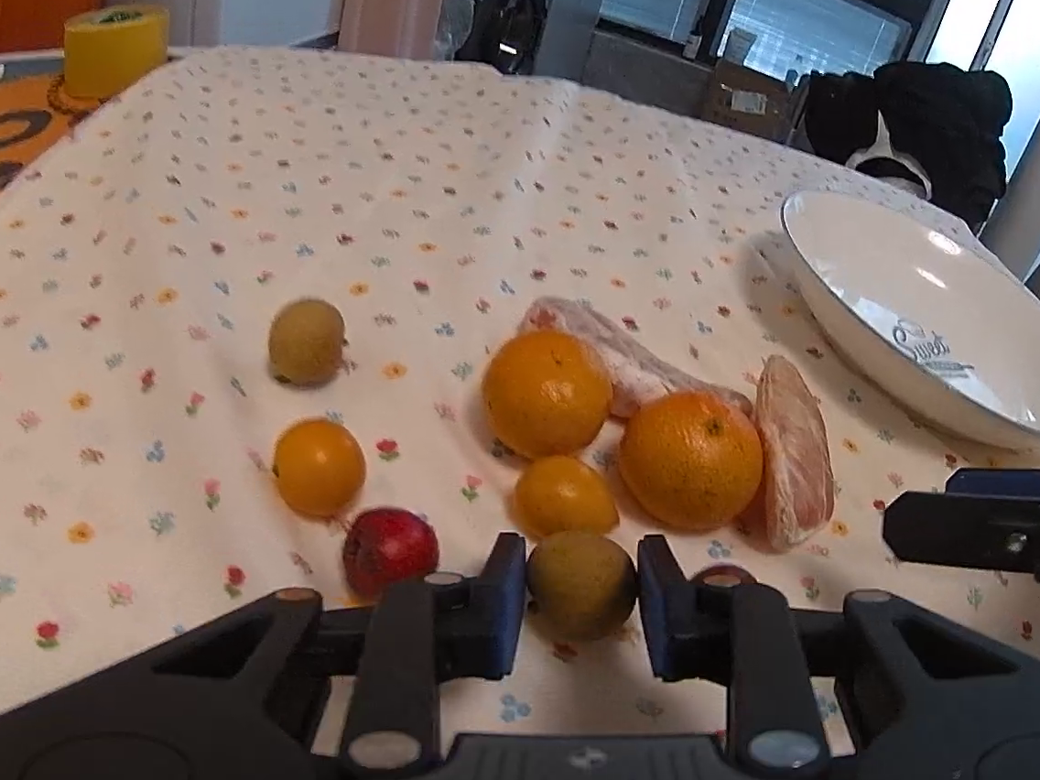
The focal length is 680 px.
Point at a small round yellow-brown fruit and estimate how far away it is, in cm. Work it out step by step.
Pixel: (579, 577)
Edges: (582, 532), (582, 640)
Size in pixels = 640 − 532 = 108 px
True size ≈ 2.4 cm
Distance from the camera = focal length × true size ÷ size in pixels = 680 × 2.4 ÷ 108 = 15.1 cm
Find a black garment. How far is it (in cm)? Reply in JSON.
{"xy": [946, 118], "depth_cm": 108.3}
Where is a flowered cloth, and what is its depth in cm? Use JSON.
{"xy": [70, 403], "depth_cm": 16.8}
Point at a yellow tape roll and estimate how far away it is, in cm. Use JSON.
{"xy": [116, 44], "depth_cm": 32.2}
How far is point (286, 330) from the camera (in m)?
0.195
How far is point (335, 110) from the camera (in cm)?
37.7
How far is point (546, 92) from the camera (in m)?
0.466
